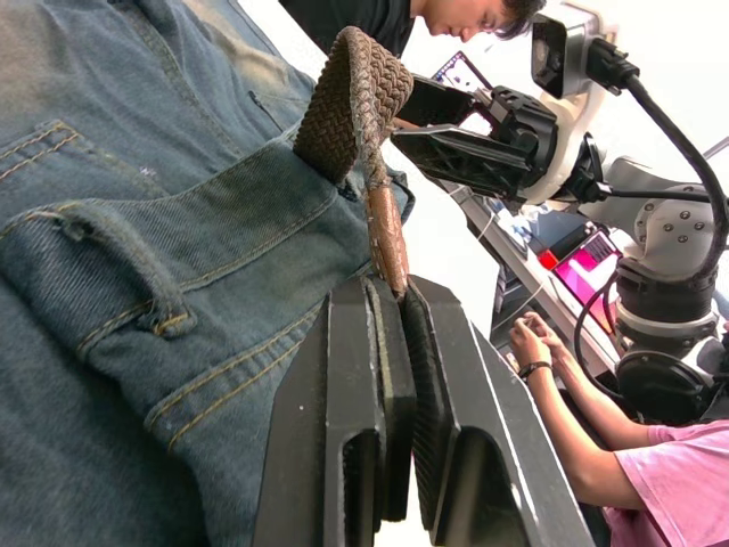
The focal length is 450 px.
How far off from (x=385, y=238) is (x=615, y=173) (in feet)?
0.813

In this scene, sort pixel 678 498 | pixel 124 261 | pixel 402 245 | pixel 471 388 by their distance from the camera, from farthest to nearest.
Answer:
pixel 678 498 → pixel 124 261 → pixel 402 245 → pixel 471 388

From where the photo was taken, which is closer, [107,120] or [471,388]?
[471,388]

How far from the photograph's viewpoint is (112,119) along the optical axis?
0.202 metres

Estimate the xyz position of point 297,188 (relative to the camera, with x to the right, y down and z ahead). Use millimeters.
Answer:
(-33, -45, 235)

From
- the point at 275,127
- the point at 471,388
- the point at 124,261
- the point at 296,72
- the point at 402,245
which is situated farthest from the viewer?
the point at 296,72

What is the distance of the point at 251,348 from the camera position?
0.159m

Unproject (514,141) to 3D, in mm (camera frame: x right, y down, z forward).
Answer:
(85, -74, 248)

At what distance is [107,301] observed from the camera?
13.0 cm

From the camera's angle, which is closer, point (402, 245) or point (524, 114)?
point (402, 245)

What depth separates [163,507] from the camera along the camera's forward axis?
117mm

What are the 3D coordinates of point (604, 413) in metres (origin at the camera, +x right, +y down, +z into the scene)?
(0.491, 0.281, 0.893)

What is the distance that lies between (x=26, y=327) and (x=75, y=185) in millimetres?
65

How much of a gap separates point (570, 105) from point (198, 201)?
0.201 meters

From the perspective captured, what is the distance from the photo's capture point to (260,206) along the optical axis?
21.8 centimetres

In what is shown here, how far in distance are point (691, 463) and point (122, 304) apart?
35.63 inches

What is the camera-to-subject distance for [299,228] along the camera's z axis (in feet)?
0.760

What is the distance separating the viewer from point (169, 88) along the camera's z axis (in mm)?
251

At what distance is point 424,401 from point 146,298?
0.106 metres

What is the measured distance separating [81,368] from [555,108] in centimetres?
25.3

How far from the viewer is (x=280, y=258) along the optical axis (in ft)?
0.701

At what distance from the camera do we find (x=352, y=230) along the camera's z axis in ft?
0.861
